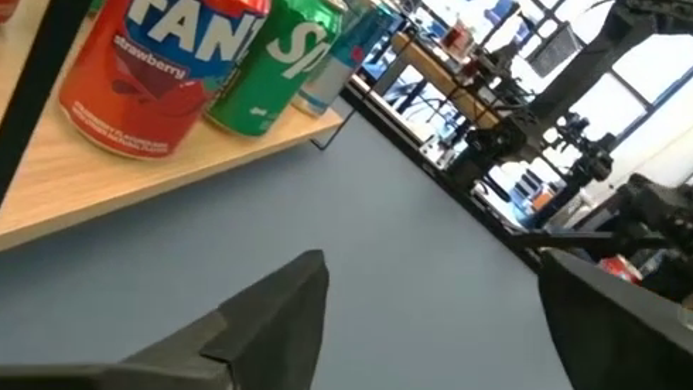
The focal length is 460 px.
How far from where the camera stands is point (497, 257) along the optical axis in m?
0.687

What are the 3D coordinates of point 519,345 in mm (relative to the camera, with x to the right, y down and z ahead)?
(199, 173, 507)

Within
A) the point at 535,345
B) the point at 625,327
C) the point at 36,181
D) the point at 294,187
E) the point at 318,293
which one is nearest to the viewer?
the point at 625,327

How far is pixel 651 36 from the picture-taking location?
0.601 meters

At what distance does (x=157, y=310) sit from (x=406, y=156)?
578 millimetres

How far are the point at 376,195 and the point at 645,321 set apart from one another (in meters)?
0.506

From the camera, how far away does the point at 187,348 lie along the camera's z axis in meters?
0.064

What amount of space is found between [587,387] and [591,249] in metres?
0.707

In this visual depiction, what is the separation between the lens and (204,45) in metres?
0.233

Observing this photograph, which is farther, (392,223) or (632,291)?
(392,223)

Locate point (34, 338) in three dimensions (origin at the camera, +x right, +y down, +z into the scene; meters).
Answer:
(-0.133, 0.062, 0.209)

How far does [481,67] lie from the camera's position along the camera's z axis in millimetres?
2117

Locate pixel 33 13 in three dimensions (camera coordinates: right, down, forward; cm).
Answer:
(-19.6, -11.4, 30.6)

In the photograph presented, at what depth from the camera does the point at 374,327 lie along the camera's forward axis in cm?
36.6

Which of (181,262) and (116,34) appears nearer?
(116,34)

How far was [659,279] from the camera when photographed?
1.913 feet

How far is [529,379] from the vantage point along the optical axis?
0.463 metres

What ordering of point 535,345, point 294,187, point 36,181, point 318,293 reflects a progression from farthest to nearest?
1. point 535,345
2. point 294,187
3. point 36,181
4. point 318,293

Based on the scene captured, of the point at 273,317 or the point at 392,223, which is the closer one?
the point at 273,317

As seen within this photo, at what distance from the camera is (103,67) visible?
238 mm

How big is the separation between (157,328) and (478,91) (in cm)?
203.4

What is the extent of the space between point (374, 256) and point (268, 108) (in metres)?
0.186

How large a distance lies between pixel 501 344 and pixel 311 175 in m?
0.273
